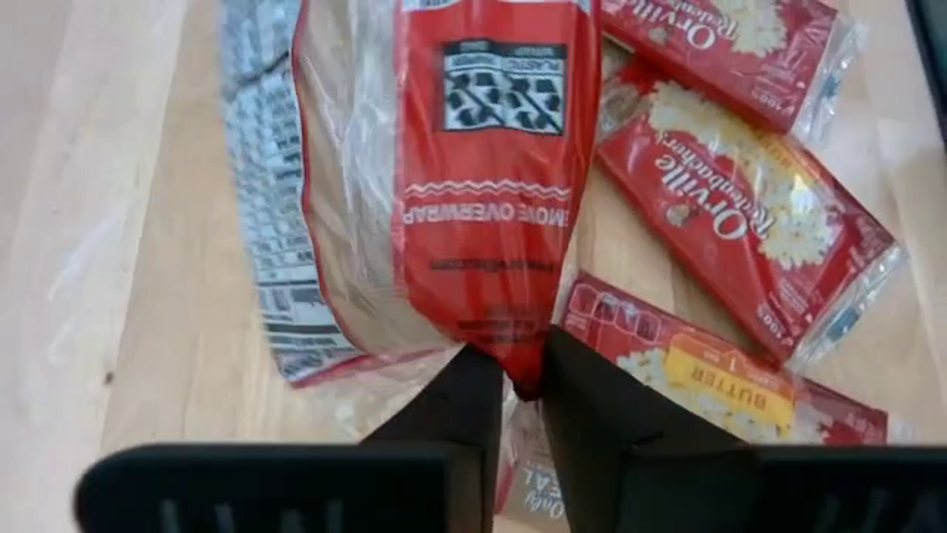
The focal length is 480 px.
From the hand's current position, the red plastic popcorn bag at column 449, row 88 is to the left.
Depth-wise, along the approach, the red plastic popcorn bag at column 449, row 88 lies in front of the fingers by 1.2 cm.
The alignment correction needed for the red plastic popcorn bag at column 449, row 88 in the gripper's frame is 1.6 cm left and 5.7 cm up.
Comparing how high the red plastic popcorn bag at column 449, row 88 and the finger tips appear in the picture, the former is higher.
